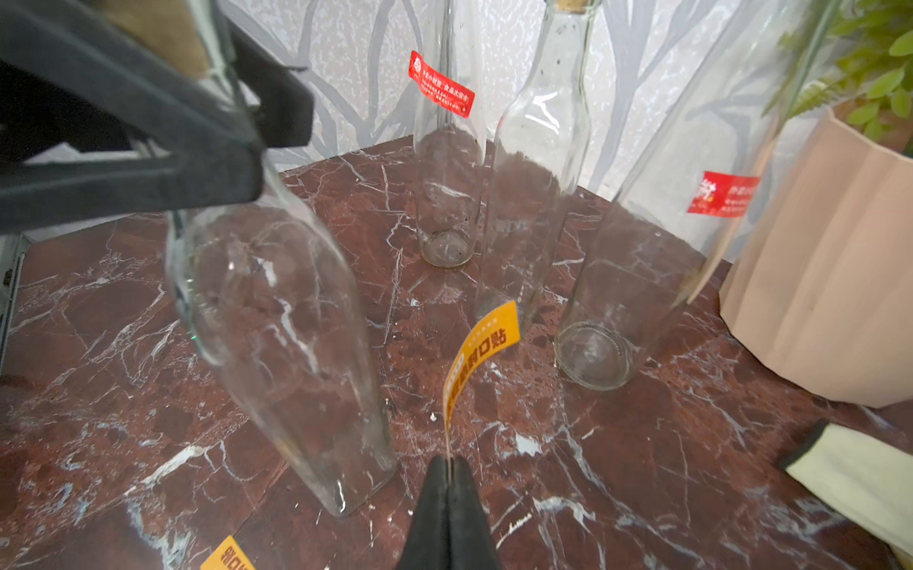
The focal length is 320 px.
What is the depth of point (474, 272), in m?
0.39
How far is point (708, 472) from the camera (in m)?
0.25
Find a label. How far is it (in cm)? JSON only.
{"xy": [442, 90], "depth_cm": 27.0}
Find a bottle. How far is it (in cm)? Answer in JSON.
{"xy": [543, 127], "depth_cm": 19.7}
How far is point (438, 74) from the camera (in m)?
0.27
